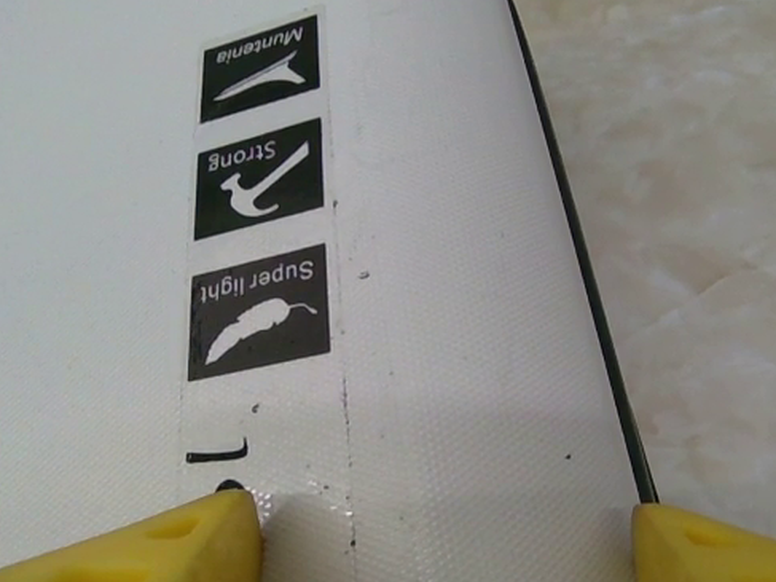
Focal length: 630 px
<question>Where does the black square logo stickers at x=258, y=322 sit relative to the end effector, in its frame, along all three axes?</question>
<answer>3.4 centimeters left, then 1.9 centimeters up, then 3.4 centimeters forward</answer>
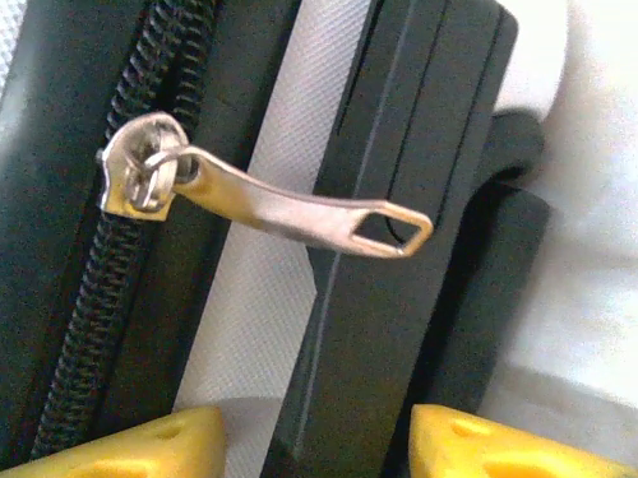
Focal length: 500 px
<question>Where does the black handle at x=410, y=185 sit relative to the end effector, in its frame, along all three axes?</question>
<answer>1.6 centimeters right, then 4.4 centimeters up, then 1.2 centimeters forward</answer>
